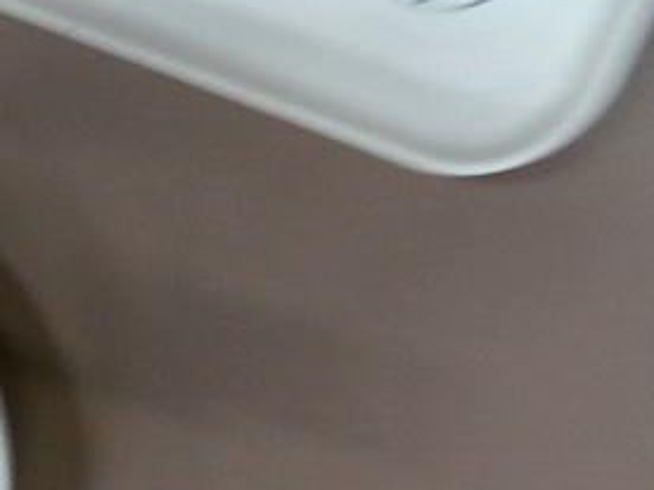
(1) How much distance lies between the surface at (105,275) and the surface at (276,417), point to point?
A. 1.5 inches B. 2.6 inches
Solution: B. 2.6 inches
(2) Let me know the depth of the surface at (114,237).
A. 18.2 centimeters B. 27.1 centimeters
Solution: B. 27.1 centimeters
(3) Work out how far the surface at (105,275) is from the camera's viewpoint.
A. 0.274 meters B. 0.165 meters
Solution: A. 0.274 meters
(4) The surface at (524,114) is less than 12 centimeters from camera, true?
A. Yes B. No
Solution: B. No
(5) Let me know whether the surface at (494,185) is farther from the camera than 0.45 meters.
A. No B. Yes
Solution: A. No
